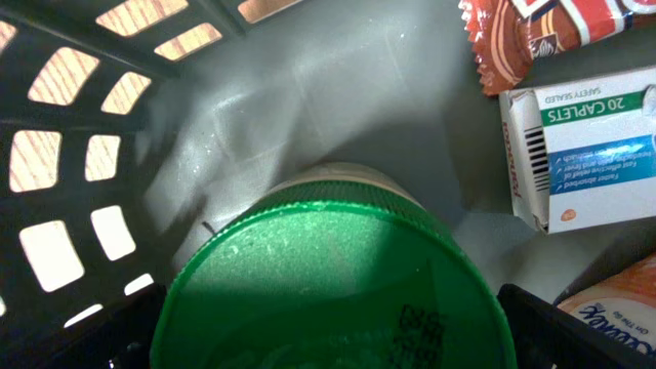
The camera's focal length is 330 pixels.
Straight-line range from the fingertips to the white Panadol box at (579, 124): 10 centimetres.
For pointing at the green-lidded jar at (333, 283), the required shift in the wrist image is up.
The move that takes the tool tip to the red-brown snack packet at (523, 30), in its own frame, is 7 centimetres to the right, 7 centimetres up and 5 centimetres forward.
